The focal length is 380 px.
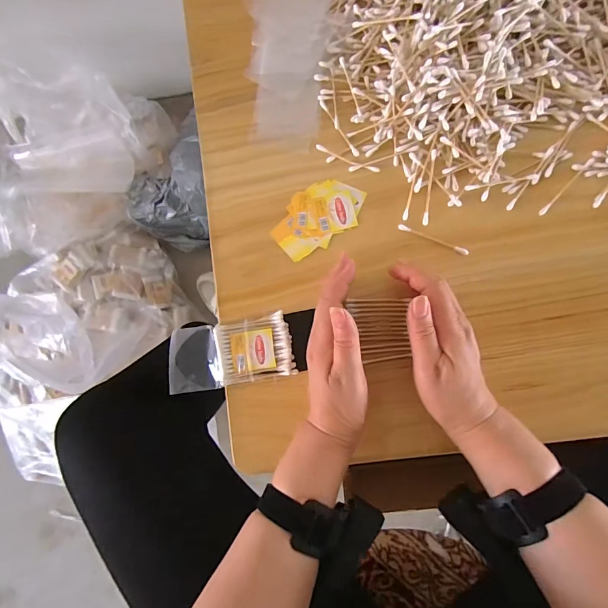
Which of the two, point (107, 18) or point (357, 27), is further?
point (107, 18)

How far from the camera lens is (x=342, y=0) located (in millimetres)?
405

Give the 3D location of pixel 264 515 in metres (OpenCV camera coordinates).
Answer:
(-0.031, 0.167, 0.299)

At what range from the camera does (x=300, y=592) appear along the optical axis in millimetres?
272

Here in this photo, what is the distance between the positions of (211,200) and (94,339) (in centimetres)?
50.1

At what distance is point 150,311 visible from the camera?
2.725 ft

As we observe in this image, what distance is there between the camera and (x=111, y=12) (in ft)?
3.478

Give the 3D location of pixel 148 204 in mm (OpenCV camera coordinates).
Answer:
(-354, -225, 862)

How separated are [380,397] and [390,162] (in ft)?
0.799

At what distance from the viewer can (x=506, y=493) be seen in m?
0.290

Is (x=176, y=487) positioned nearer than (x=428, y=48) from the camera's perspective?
No

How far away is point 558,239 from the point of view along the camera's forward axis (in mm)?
378

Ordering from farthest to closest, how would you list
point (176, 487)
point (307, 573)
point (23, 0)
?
point (23, 0) > point (176, 487) > point (307, 573)

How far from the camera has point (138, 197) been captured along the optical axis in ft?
2.888

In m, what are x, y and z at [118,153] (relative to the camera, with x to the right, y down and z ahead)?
(-0.481, -0.390, 0.986)

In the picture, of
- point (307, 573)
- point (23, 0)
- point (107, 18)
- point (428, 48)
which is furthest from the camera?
point (107, 18)

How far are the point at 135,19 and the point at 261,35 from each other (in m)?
0.972

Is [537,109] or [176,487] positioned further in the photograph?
[176,487]

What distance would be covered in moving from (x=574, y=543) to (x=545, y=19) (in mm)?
453

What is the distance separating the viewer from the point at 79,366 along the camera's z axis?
56.9 centimetres

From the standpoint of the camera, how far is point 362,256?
39.5cm

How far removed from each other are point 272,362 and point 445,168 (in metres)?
0.264

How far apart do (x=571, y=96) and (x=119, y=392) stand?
60.6cm
